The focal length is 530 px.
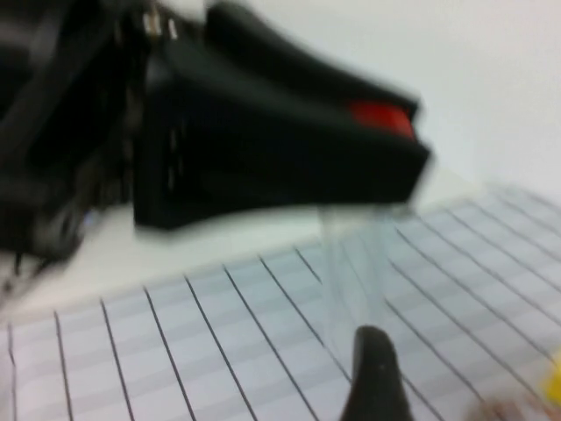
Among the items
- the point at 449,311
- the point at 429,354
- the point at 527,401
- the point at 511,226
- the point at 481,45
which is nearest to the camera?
the point at 527,401

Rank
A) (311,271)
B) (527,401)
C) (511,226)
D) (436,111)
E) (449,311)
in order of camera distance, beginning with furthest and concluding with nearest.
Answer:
(436,111) → (511,226) → (311,271) → (449,311) → (527,401)

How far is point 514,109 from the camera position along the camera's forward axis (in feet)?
2.12

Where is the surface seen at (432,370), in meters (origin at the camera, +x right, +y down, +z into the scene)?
(0.124, 0.120, 0.415)

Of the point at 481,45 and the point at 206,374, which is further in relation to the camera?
the point at 481,45

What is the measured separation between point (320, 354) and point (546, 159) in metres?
0.39

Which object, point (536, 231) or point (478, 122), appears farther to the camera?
point (478, 122)

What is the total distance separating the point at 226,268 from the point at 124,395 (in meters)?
0.17

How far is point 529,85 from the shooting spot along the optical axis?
62.4 cm

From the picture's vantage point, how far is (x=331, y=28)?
2.804 ft

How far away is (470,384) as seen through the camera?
1.320 feet

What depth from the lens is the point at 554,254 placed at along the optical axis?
541 millimetres

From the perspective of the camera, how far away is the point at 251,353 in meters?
0.43

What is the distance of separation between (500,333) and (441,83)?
1.281ft

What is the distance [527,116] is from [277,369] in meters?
0.44

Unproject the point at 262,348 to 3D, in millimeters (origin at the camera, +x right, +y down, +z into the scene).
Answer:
(-9, 109, 436)

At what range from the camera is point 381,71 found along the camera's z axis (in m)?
0.80

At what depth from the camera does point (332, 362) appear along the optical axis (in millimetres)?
422

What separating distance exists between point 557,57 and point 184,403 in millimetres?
529

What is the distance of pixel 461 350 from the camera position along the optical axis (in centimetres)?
43.2

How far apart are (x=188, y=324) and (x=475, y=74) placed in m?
0.48

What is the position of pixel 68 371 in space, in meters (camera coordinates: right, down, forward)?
(-0.160, 0.122, 0.418)

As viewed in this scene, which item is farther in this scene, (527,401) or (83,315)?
(83,315)
